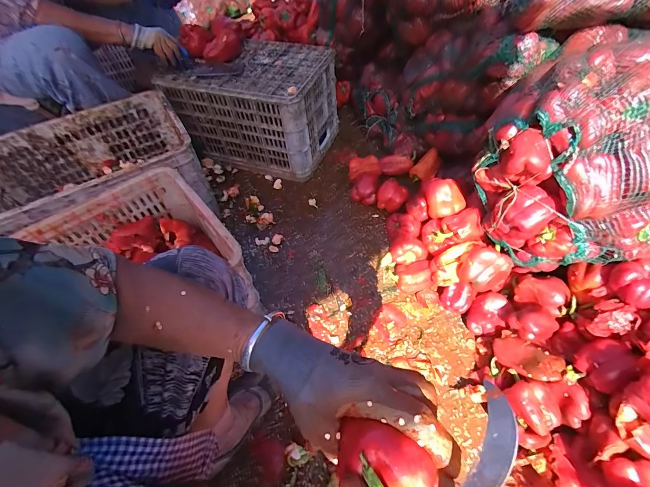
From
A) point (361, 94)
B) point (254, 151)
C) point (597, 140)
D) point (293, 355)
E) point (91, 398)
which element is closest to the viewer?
point (293, 355)

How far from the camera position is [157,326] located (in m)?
0.287

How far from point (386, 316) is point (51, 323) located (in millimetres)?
664

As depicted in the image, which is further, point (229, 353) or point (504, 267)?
point (504, 267)

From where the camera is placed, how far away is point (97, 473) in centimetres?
32.3

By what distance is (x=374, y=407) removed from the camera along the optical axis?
23.6 cm

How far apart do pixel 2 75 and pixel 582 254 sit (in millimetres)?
1505

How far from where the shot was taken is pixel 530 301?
67.5cm

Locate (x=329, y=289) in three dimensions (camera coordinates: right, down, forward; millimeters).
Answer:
(12, 122, 842)

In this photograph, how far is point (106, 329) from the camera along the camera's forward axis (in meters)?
0.273

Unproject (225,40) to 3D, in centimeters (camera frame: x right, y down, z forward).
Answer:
(-31.7, -64.3, 101.2)

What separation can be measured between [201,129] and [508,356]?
1.088 metres

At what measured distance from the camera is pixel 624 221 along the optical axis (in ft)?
1.726

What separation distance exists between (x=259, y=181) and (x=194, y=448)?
33.28 inches

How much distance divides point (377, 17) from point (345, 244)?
2.642 ft

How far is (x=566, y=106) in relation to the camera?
0.509 metres

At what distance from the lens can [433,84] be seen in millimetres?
888

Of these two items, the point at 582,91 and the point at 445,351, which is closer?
the point at 582,91

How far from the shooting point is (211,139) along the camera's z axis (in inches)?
42.92

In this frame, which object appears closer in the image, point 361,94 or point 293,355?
point 293,355

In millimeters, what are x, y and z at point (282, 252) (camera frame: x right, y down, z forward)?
(-123, 27, 926)

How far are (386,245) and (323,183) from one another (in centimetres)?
32.8

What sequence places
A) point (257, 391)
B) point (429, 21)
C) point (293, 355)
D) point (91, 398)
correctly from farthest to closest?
1. point (429, 21)
2. point (257, 391)
3. point (91, 398)
4. point (293, 355)
